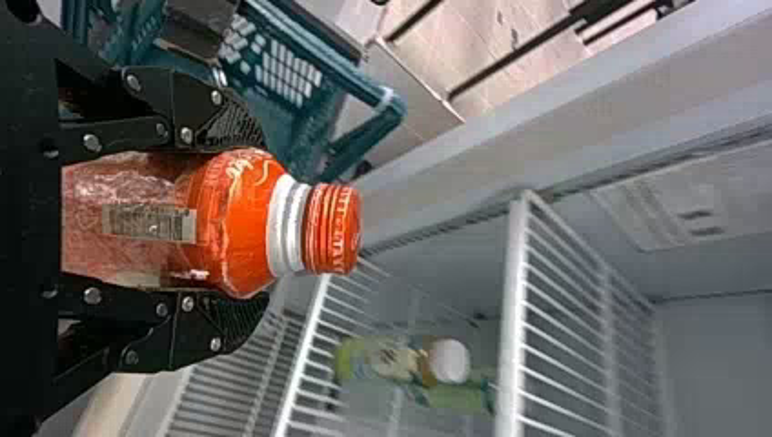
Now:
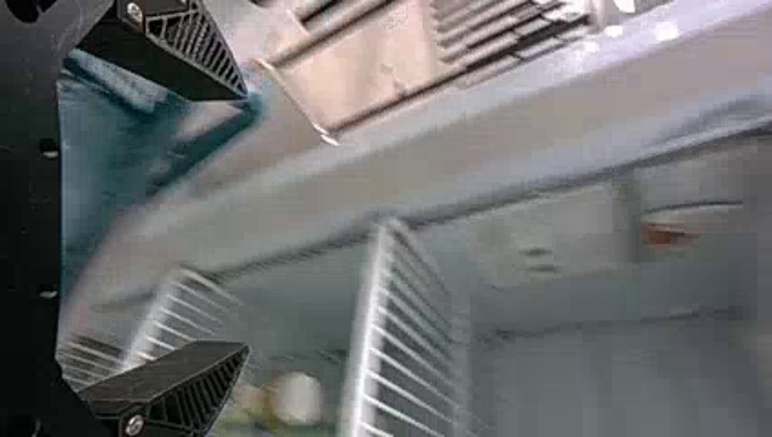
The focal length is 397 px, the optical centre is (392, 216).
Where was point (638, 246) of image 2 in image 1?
out of view
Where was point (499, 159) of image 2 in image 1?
[645, 122]
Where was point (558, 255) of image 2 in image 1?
[724, 216]
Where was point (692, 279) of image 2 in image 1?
out of view
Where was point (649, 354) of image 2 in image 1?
out of view
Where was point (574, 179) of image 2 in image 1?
[744, 132]
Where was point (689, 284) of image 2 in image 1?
out of view
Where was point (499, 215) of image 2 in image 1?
[647, 179]
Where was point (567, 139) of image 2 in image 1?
[733, 90]
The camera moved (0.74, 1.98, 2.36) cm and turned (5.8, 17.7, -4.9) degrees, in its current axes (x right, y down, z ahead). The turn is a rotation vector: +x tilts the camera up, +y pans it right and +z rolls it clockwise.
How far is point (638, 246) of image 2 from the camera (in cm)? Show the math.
Match in image 1: out of view, so can't triangulate
Depth ≈ 37.0 cm
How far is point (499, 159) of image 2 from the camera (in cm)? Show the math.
Match in image 1: (645, 122)
Lens distortion: small
Corrected for the turn = (645, 122) rotated by (-5.8, -17.7, 4.9) degrees = (499, 187)
Disparity in y = 187 - 159 = 28 px
Pixels from centre = 187 - 216 = -29 px
Depth = (focal length × move down - pixels from centre × move ahead) / disparity = (397 × 1.98 - (-29) × 2.36) / 28 = (786.06 - (-68.44)) / 28 = 854.5 / 28 = 30.5 cm
